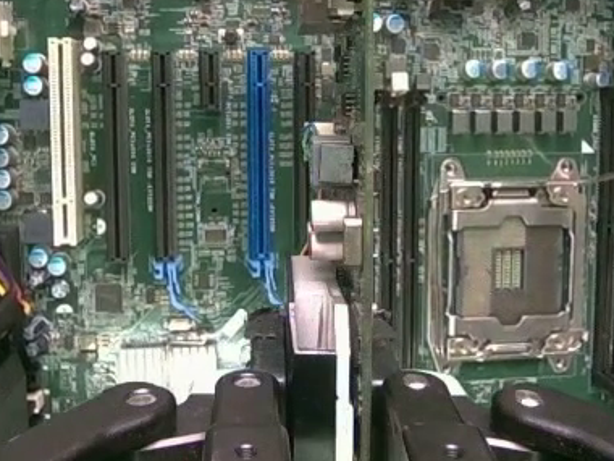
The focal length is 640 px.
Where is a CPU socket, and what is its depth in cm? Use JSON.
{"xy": [503, 238], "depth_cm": 29.3}
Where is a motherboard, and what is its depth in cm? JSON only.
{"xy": [165, 101], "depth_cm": 27.2}
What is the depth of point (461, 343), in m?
0.292
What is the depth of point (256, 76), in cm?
27.3
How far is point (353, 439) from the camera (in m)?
0.119
